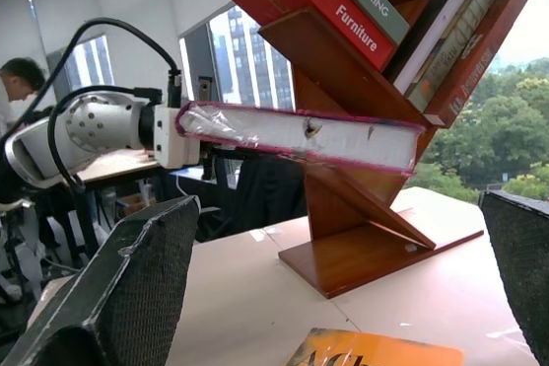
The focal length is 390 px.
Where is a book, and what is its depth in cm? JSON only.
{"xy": [458, 85], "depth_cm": 49.5}
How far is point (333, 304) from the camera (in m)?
0.46
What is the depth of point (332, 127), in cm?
27.2
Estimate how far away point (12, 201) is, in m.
0.40
